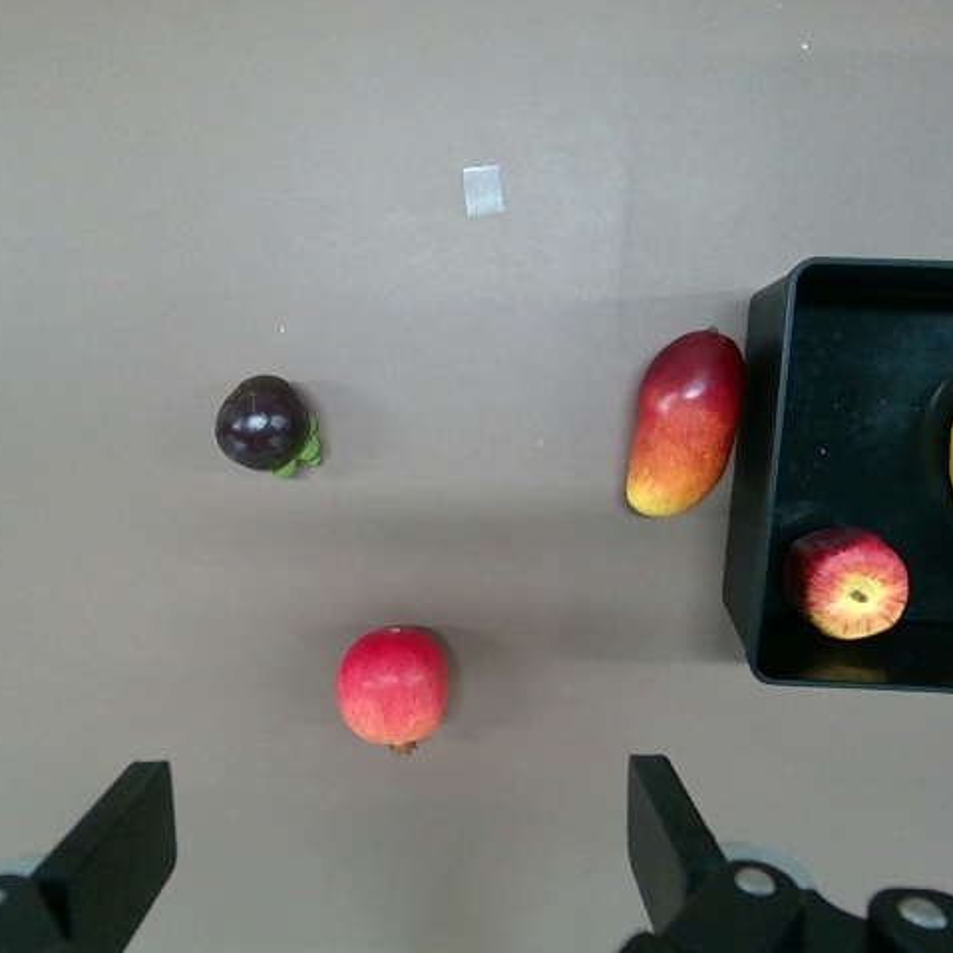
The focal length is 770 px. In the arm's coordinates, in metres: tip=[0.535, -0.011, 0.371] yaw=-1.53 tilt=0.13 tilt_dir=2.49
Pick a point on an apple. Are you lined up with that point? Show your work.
Apple: pixel (842, 573)
Where the gripper would land: (484, 471)
Gap right in the picture ≈ 0.219 m
Gap up in the picture ≈ -0.055 m
Picture right, in the arm's axes = (cos(yaw), sin(yaw)) = (cos(-1.53), sin(-1.53)) = (0.041, -0.999)
Picture up, in the arm's axes = (-sin(yaw), cos(yaw)) = (0.999, 0.041)
Move = gap right · picture right + gap up · picture up = 0.219 · (0.041, -0.999) + (-0.055) · (0.999, 0.041) = (-0.046, -0.221) m
New position = tip + move = (0.535, -0.011) + (-0.046, -0.221) = (0.489, -0.232) m
Length of the move = √((-0.046)² + (-0.221)²) = 0.226 m
Lined up (within 0.02 m)? 0.226 ≥ 0.02, so no
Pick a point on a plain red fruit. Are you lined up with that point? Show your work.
Plain red fruit: pixel (392, 675)
Where the gripper would land: (484, 471)
Gap right in the picture ≈ -0.058 m
Gap up in the picture ≈ -0.122 m
Picture right, in the arm's axes = (cos(yaw), sin(yaw)) = (cos(-1.53), sin(-1.53)) = (0.041, -0.999)
Picture up, in the arm's axes = (-sin(yaw), cos(yaw)) = (0.999, 0.041)
Move = gap right · picture right + gap up · picture up = -0.058 · (0.041, -0.999) + (-0.122) · (0.999, 0.041) = (-0.124, 0.053) m
New position = tip + move = (0.535, -0.011) + (-0.124, 0.053) = (0.411, 0.042) m
Length of the move = √((-0.124)² + 0.053²) = 0.135 m
Lined up (within 0.02 m)? 0.135 ≥ 0.02, so no
